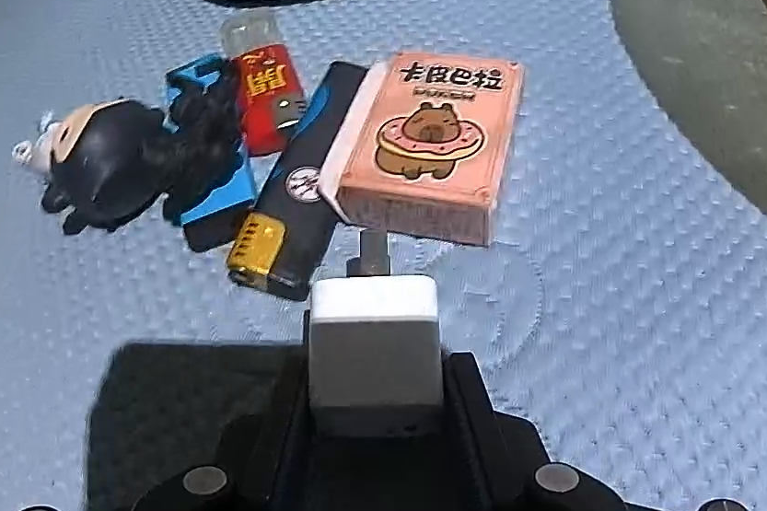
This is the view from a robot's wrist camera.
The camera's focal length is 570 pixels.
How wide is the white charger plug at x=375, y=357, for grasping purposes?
2.6 cm
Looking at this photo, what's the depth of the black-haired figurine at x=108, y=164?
15.1 cm
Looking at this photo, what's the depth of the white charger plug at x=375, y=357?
10.8 cm
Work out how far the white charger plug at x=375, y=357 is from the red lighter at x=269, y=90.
10.9 cm
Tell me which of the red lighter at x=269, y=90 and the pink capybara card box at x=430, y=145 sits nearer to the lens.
The pink capybara card box
